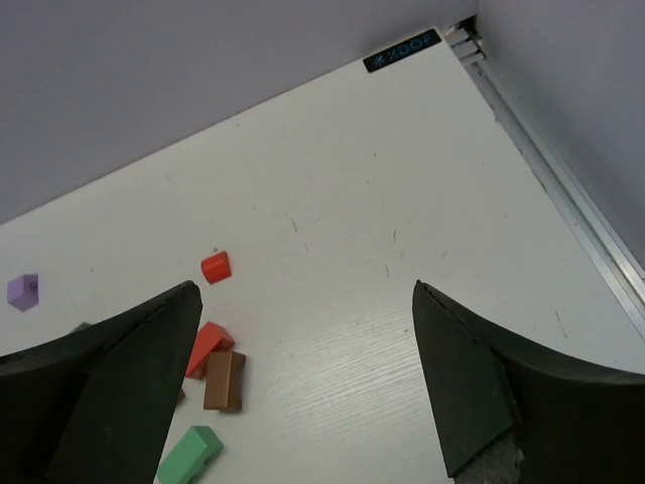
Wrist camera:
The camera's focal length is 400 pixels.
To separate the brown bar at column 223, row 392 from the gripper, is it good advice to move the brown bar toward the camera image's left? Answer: Yes
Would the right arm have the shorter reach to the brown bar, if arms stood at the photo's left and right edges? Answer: No
